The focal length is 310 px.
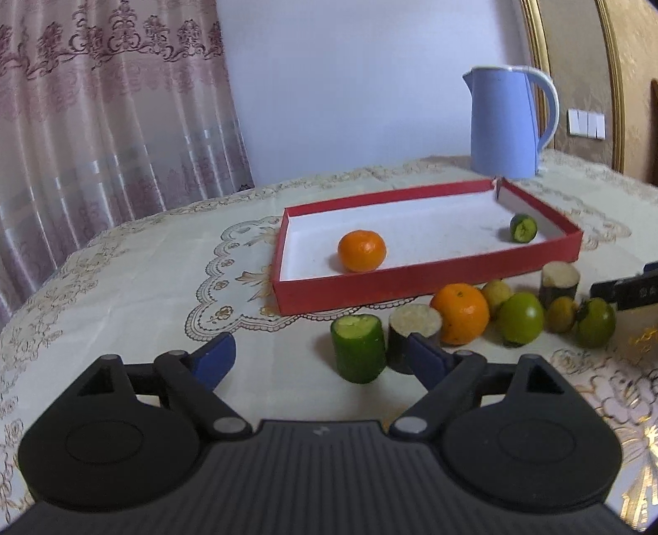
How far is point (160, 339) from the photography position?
0.25 meters

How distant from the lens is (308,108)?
1152mm

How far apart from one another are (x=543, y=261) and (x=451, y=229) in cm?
13.0

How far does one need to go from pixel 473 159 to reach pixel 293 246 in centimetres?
45.5

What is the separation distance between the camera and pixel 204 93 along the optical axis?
1.09 meters

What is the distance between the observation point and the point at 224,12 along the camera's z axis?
96.4cm

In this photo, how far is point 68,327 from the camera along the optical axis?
0.28m

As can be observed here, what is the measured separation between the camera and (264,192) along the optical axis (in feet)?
2.06

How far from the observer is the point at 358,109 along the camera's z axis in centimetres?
111.2

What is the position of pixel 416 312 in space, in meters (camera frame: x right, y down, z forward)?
(0.056, 0.029, 0.192)

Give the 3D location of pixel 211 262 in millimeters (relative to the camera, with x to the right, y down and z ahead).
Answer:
(-149, -6, 375)

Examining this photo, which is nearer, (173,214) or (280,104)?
(173,214)

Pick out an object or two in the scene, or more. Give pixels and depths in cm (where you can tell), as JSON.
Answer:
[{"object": "green fruit", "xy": [520, 318], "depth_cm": 17.8}, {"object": "red tray", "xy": [417, 282], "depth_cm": 24.8}, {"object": "dark sugarcane stub", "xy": [399, 346]}, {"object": "blue electric kettle", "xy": [506, 122], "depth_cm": 48.3}, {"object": "curtain", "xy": [101, 122], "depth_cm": 69.2}]

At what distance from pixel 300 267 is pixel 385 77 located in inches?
40.55

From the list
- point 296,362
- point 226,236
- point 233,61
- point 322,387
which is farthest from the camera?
point 233,61

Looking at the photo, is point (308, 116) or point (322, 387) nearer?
point (322, 387)

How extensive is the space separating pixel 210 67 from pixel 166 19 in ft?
1.08

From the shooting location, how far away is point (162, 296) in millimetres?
316
